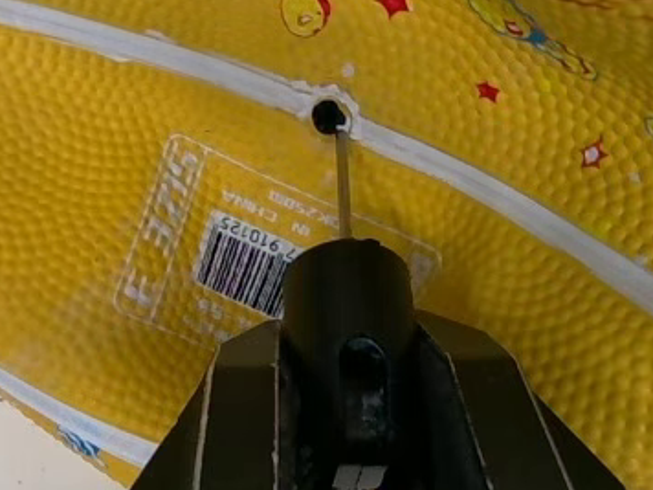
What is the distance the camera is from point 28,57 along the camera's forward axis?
0.111 metres

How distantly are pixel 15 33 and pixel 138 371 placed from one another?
5.6 cm

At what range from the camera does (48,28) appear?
0.361 ft

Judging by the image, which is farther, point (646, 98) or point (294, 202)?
point (294, 202)

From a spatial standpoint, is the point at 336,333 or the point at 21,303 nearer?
the point at 336,333

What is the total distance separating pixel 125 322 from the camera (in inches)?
4.47

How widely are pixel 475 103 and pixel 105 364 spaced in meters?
0.069

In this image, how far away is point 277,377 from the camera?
8.0 cm

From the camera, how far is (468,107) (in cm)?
10.5

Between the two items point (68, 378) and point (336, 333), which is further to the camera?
point (68, 378)

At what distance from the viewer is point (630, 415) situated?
0.304 ft

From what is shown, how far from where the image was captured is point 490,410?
0.072 meters

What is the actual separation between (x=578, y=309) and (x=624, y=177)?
0.018m

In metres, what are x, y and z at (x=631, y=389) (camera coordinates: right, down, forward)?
(0.039, 0.019, 0.093)

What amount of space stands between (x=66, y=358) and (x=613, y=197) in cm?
8.3

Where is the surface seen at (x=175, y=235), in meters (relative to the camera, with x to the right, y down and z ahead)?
(-0.025, -0.001, 0.117)

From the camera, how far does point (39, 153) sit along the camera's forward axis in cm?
11.3

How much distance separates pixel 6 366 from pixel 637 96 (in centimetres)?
9.8

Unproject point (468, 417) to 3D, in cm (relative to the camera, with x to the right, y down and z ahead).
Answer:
(1.4, 1.7, 7.1)

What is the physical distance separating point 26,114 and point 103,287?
3.0 cm

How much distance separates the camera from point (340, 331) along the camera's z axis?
8.5cm
